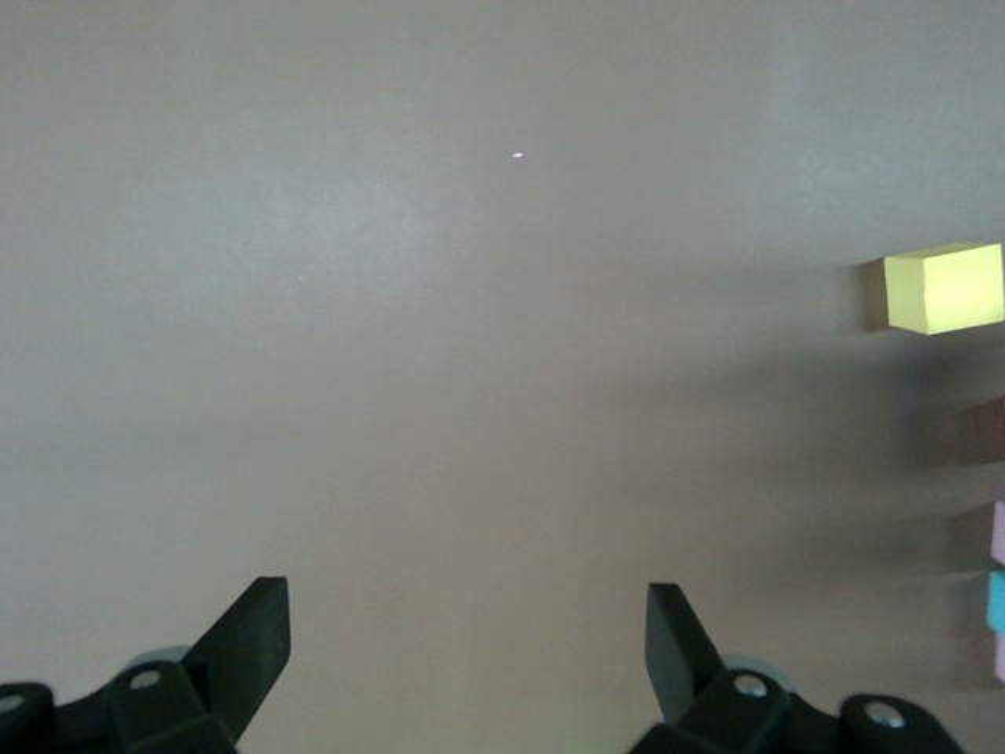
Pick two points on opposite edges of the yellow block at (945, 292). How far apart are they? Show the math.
True size ≈ 7.1 cm
Endpoints: (941, 246), (949, 331)
Size in the image = √((949 − 941)² + (331 − 246)²) = 85 px
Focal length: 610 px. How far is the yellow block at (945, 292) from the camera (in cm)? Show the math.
Distance = focal length × true size ÷ size in the image = 610 × 7.1 ÷ 85 = 51.0 cm
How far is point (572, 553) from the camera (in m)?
0.63
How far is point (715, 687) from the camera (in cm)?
10.7
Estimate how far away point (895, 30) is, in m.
0.51
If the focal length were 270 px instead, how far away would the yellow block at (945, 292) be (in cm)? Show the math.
Distance = focal length × true size ÷ size in the image = 270 × 7.1 ÷ 85 = 22.6 cm
